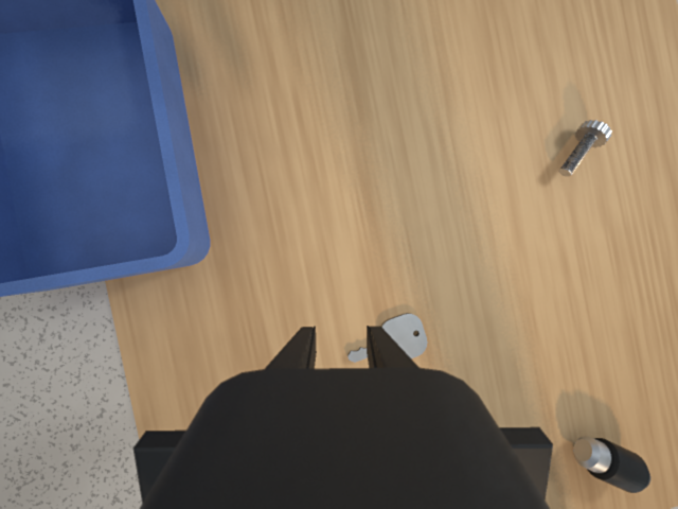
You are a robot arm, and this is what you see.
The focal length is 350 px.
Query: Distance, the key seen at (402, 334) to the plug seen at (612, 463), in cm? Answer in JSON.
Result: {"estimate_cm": 15.3}
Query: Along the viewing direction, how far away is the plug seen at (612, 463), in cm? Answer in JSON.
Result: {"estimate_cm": 21.8}
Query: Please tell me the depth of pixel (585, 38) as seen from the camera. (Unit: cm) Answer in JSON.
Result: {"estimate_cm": 24.1}
